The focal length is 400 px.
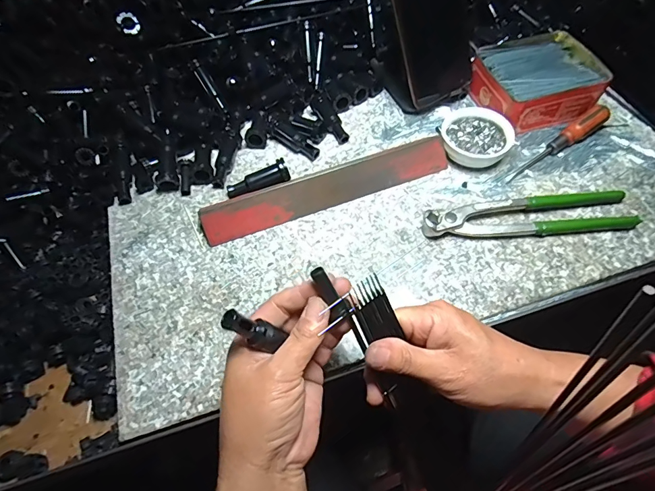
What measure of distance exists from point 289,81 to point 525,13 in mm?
344

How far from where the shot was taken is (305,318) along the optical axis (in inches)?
10.46

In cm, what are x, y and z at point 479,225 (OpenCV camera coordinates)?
(14.8, -1.9, 39.1)

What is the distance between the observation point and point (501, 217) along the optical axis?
0.40 metres

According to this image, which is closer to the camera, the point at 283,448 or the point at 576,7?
the point at 283,448

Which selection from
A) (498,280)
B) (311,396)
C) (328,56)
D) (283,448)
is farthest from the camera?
(328,56)

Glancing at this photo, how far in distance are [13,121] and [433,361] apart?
1.599 ft

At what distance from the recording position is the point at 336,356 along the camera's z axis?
334 millimetres

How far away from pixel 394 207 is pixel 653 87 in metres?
0.34

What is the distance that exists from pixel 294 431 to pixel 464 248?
0.23 m

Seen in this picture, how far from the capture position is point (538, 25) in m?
0.55

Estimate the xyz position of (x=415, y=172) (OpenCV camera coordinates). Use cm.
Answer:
(9.3, -7.8, 43.0)

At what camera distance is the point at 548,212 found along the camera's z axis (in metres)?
0.40

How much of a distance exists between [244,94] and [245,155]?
0.07m

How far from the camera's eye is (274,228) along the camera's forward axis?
40.3 centimetres

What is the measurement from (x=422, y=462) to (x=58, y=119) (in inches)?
23.49

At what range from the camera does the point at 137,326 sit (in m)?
0.35

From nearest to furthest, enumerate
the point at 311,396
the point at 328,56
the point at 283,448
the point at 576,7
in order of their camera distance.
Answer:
the point at 283,448, the point at 311,396, the point at 328,56, the point at 576,7

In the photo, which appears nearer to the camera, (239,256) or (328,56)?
(239,256)

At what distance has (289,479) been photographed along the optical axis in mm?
247

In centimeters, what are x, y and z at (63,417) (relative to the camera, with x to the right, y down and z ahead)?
(-22.2, 14.5, 34.1)

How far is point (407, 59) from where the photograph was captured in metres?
0.44

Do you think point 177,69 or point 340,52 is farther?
point 340,52
